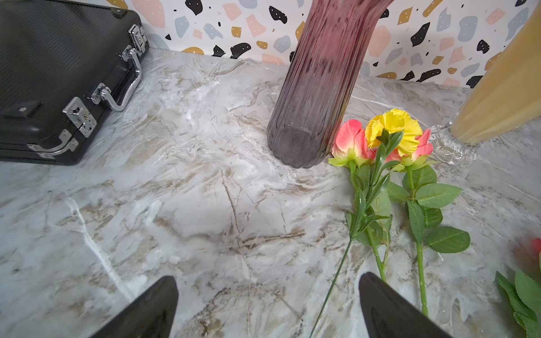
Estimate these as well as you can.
After giving the photo a quarter turn to the left, is the gripper below or above the purple vase? Below
Say the black case near (64, 41) is blown leftward. Does it drift toward the edge or the middle of the image? The edge
